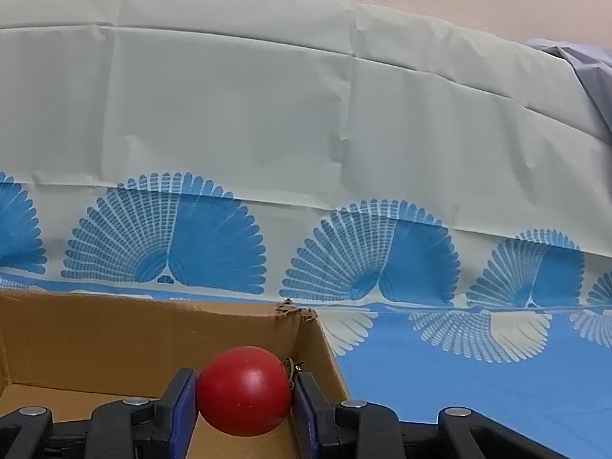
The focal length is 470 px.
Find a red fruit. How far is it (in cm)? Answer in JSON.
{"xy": [241, 390], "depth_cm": 12.7}
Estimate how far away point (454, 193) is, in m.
0.645
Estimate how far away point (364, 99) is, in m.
0.608
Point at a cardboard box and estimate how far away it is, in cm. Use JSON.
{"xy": [69, 354], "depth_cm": 39.8}
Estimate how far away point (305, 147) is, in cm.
61.7
